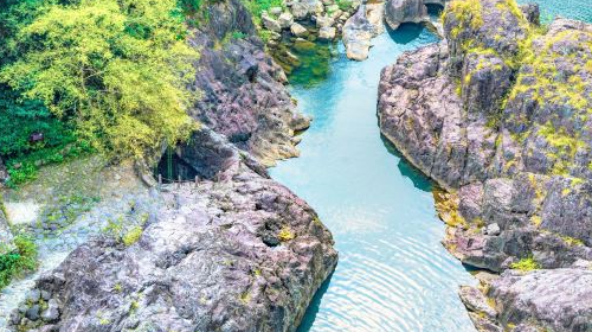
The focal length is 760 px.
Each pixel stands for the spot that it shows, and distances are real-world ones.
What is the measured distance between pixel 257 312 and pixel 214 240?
4024 millimetres

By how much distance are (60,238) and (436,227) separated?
857 inches

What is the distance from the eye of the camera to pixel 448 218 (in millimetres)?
45924

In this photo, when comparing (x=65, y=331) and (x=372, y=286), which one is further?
(x=372, y=286)

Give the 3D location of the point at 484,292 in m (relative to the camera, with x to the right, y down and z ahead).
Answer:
(10.00, 6.71, 41.02)

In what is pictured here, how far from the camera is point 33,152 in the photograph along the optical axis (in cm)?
3957

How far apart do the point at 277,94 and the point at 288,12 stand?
12.8 meters

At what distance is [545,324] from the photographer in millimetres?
36123

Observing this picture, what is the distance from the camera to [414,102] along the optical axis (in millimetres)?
51979

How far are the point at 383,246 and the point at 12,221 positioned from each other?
20.4 meters

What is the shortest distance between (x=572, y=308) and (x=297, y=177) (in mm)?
18936

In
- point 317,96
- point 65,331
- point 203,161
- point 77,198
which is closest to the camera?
point 65,331

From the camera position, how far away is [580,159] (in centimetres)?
4315

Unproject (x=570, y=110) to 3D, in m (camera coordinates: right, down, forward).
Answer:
(15.45, -3.09, 44.45)

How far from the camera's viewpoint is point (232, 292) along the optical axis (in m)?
33.5

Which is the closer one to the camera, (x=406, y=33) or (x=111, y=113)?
(x=111, y=113)

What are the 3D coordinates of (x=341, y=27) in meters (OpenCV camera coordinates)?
(3.74, -11.44, 64.20)

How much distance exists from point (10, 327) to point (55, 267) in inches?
151

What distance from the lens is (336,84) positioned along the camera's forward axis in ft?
189

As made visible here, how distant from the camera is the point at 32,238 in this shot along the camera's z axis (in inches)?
1405

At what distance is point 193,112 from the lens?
47.0 metres

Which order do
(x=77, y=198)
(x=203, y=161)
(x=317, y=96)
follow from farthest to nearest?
1. (x=317, y=96)
2. (x=203, y=161)
3. (x=77, y=198)

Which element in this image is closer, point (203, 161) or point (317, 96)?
point (203, 161)
